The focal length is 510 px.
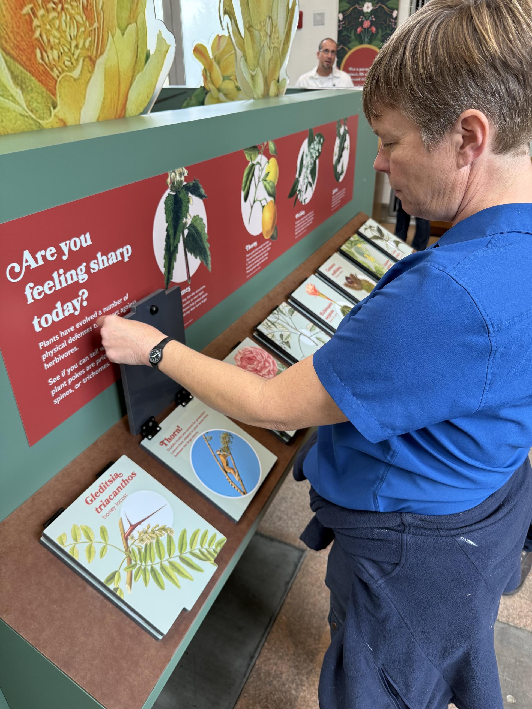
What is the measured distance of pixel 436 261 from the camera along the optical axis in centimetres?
70

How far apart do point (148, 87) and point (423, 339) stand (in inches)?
40.6

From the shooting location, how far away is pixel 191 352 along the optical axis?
1.01 meters

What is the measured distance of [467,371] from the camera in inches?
27.3

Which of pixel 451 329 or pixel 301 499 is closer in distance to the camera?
pixel 451 329

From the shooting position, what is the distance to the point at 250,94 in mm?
1837

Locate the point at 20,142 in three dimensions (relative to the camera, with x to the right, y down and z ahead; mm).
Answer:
(-435, -377, 900)

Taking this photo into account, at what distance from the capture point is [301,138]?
6.16ft

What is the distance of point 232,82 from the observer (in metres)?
1.79

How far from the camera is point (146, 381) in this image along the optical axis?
1.20 metres

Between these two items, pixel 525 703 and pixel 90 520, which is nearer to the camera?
pixel 90 520

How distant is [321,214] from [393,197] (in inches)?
158

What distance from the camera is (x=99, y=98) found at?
3.79ft

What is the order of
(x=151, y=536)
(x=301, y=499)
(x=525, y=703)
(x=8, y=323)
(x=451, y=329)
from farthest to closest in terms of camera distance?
(x=301, y=499)
(x=525, y=703)
(x=151, y=536)
(x=8, y=323)
(x=451, y=329)

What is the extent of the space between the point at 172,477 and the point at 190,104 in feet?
4.24

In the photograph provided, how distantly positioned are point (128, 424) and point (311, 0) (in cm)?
557

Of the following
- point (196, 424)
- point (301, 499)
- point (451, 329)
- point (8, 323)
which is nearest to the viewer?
point (451, 329)

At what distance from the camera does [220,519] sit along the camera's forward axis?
117cm

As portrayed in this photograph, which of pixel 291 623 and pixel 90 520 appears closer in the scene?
pixel 90 520

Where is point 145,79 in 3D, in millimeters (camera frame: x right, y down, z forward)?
(-302, -687, 1265)

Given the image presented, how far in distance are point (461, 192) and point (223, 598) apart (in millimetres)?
1662

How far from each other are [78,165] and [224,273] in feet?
2.19

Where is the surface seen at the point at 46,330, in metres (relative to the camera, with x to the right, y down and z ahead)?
(-0.42, -0.05, 0.96)
